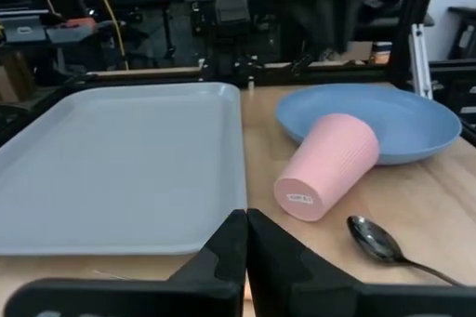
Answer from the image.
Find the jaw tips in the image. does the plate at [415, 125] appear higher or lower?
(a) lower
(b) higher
(b) higher

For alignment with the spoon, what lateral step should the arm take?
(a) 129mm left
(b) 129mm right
(b) 129mm right

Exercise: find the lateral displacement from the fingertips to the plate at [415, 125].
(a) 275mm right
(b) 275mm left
(a) 275mm right

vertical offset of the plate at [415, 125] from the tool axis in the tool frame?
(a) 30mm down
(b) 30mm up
(a) 30mm down

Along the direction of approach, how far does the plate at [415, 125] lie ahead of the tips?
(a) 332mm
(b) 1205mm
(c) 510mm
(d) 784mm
(a) 332mm

